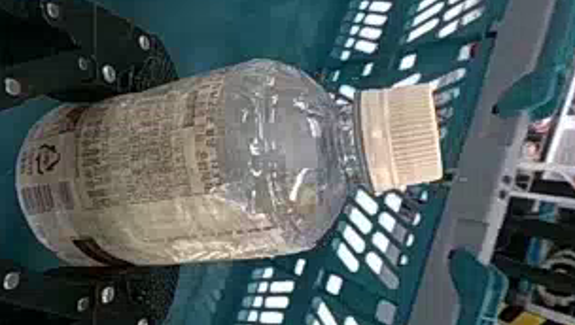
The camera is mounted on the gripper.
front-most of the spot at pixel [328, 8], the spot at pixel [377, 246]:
The spot at pixel [377, 246].
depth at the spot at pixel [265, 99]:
13.2 cm.
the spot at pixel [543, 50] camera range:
20.5 cm.
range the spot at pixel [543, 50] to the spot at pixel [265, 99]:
16.4 cm.
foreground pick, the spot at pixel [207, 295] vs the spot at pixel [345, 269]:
The spot at pixel [345, 269].
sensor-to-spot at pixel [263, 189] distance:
12.9 cm.
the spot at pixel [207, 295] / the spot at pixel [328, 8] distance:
29.8 cm.
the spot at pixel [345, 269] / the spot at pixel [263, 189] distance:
16.7 cm.
